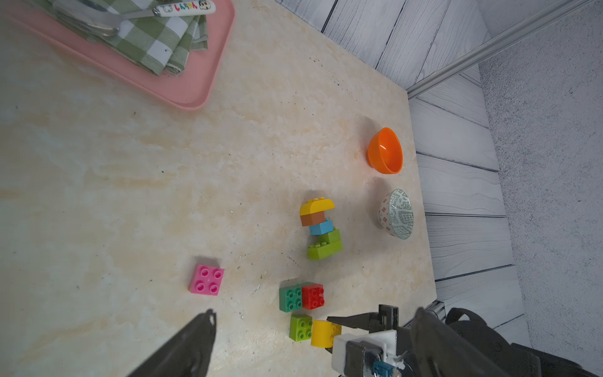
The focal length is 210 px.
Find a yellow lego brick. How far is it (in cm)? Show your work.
Location: (317, 204)
Endpoints: (300, 209), (332, 201)
Size in pixels = √((332 - 300)² + (209 - 201)²) = 33 px
True size ≈ 6.2 cm
Depth = focal length · true size / size in pixels = 210 · 6.2 / 33 = 39.5 cm
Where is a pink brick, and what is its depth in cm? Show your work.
Location: (206, 280)
Endpoints: (192, 277), (220, 283)
Size in pixels = √((220 - 192)² + (283 - 277)²) = 29 px
True size ≈ 3.4 cm
Depth = focal length · true size / size in pixels = 210 · 3.4 / 29 = 24.6 cm
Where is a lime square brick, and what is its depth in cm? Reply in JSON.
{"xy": [300, 330], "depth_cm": 33.4}
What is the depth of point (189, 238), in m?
0.271
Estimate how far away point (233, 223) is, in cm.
30.9
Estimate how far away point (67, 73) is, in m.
0.220
